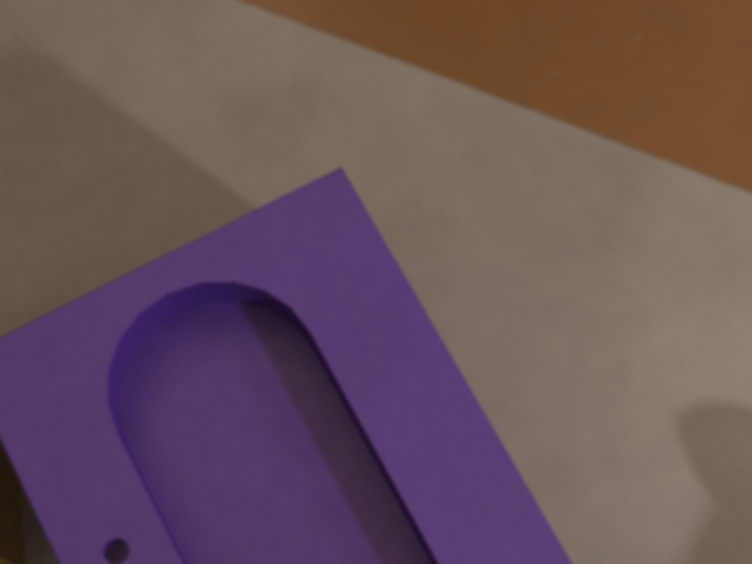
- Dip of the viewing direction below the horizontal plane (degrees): 70 deg
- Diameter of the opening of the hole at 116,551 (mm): 6 mm
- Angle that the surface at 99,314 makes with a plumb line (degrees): 90 deg
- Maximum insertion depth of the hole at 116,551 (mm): 5 mm
